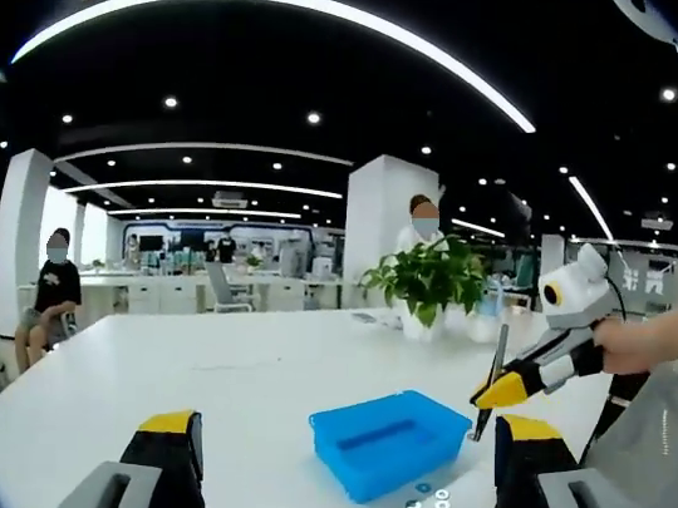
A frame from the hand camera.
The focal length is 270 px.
distance between the point at (430, 179) and the point at (450, 252) (metres) ... 3.1
real distance the point at (173, 394) to the point at (143, 295) (metres) ... 2.4
closer to camera (the point at (450, 252) vs the point at (143, 295)) ... point at (450, 252)
farther from camera (the point at (430, 179) vs the point at (176, 285)) ... point at (430, 179)
direct distance the point at (217, 213)–the point at (207, 206) (metres) ... 0.3
